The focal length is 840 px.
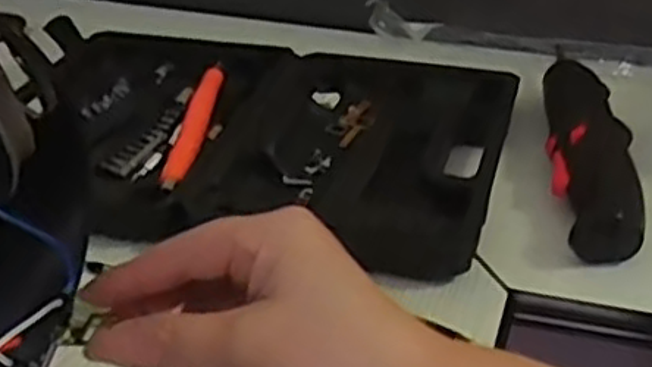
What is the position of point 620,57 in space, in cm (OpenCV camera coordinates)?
(23.4, -9.9, 63.8)

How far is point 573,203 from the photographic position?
1.567ft

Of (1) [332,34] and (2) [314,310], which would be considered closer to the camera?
(2) [314,310]

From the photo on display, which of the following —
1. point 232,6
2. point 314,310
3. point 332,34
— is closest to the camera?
point 314,310

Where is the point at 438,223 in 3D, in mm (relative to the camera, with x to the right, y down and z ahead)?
(64, 23, 476)

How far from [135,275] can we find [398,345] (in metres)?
0.10

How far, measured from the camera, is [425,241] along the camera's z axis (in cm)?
47.1

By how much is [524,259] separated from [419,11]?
1.195 feet

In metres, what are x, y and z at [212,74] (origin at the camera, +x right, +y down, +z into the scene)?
(-0.082, -0.081, 0.628)

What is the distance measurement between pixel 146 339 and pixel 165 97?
13.56 inches

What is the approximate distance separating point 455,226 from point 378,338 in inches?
7.72

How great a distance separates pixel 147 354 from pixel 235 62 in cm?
37.6

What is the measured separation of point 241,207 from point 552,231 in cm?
18.3

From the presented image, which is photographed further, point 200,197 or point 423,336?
point 200,197

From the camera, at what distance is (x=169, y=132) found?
0.58 metres

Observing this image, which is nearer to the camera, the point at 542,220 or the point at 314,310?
the point at 314,310

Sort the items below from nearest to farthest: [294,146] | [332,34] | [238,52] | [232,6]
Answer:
[294,146] → [238,52] → [332,34] → [232,6]

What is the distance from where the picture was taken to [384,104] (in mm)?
618

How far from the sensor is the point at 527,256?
1.544 feet

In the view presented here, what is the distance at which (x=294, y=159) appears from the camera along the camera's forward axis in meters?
0.55

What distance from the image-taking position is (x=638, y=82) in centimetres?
62.8

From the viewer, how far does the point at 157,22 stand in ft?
2.60

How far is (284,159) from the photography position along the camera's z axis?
21.44 inches
